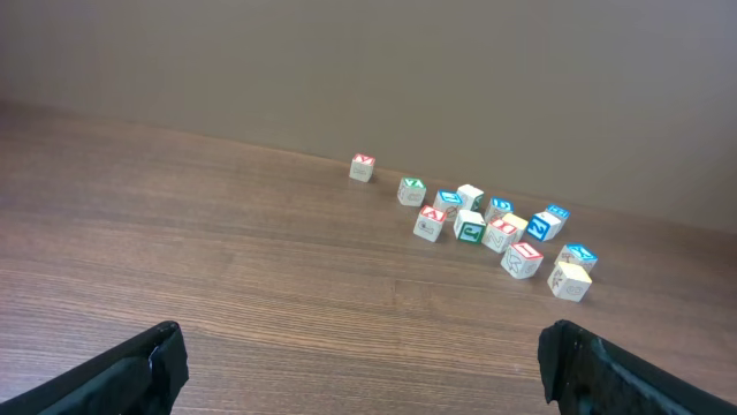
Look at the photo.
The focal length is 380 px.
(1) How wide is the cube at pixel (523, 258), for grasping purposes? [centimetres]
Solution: 4.0
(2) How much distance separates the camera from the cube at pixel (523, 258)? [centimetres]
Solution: 42.7
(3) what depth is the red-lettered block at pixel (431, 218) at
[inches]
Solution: 18.1
